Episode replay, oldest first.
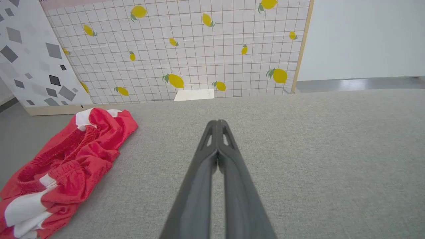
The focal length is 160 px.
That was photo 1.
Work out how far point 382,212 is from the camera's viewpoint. about 180 mm
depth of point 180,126 about 339 mm
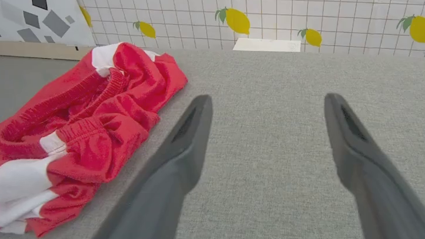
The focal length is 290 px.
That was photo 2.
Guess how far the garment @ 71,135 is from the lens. about 254 mm
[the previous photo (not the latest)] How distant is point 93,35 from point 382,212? about 1113 mm
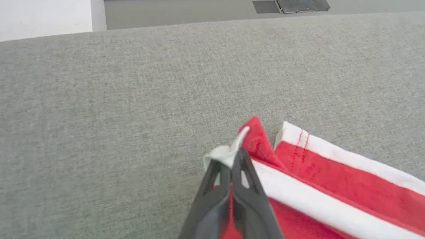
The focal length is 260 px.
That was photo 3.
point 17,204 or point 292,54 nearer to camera point 17,204
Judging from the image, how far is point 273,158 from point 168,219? about 61 mm
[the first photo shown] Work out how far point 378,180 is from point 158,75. about 920 mm
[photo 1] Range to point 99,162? about 232 mm
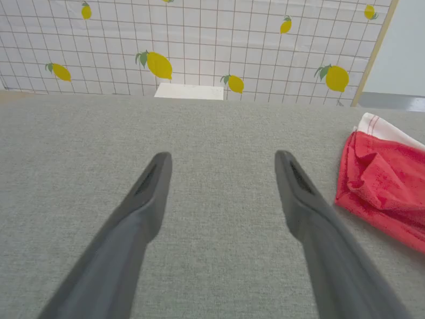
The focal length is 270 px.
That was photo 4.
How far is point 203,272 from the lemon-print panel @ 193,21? about 734 mm
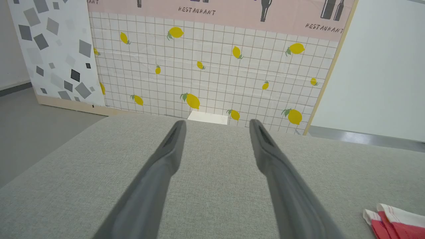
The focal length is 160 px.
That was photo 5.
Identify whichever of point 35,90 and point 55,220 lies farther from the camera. point 35,90
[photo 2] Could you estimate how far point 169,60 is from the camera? about 399 mm
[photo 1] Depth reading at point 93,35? about 782 mm
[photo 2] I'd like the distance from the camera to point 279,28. about 894 mm
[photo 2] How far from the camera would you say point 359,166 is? about 74 mm
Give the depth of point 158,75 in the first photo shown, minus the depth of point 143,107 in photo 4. 541 mm
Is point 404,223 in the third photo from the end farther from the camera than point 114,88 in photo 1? no
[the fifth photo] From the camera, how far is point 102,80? about 945 mm
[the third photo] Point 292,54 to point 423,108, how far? about 107 mm
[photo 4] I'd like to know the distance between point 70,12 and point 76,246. about 791 mm
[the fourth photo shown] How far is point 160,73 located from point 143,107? about 536 mm
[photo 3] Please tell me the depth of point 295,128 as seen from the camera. about 152 mm
